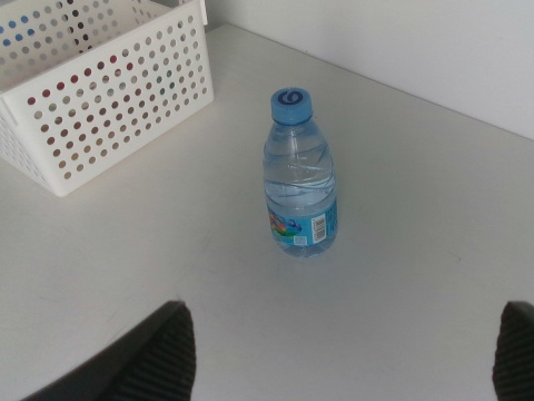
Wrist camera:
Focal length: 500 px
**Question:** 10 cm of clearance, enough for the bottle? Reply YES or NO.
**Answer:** YES

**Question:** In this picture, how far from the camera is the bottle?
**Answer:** Approximately 41.2 cm

